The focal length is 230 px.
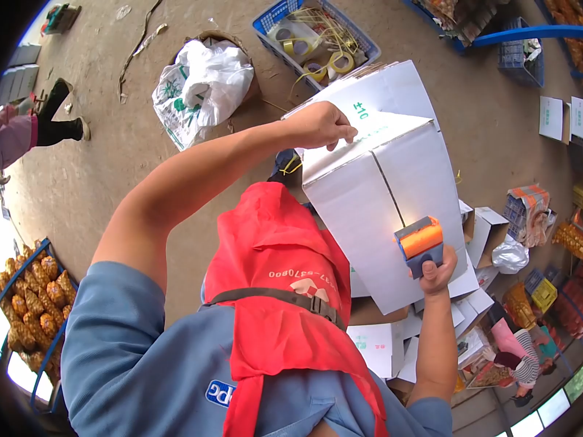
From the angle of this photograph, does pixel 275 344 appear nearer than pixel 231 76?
Yes

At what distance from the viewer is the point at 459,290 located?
1066 millimetres

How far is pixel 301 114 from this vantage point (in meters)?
0.304

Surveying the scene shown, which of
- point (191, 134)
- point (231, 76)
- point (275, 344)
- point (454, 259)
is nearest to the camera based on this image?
point (275, 344)

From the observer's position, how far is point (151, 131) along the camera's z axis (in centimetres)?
120.9

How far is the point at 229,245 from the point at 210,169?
0.814 ft

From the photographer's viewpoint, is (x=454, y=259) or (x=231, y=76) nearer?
(x=454, y=259)

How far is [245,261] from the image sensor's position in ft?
1.398

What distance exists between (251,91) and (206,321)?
3.906 feet

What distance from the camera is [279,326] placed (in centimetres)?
22.4

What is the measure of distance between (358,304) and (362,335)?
0.175 meters

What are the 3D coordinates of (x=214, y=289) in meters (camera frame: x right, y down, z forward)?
(-0.160, 0.143, 0.425)

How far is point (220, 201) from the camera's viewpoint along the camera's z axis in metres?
1.411

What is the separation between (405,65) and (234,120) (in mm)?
978

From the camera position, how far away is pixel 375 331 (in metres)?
0.943

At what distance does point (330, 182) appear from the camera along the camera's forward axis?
0.341 meters

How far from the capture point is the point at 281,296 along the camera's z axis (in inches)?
13.84

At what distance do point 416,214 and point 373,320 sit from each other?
890mm

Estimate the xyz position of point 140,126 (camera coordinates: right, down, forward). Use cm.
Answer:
(-101.5, -59.1, 113.8)

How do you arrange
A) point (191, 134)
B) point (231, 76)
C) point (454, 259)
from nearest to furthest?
point (454, 259)
point (231, 76)
point (191, 134)

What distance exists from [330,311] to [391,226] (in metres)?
0.183

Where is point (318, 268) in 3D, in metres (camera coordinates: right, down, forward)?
(0.050, 0.095, 0.414)
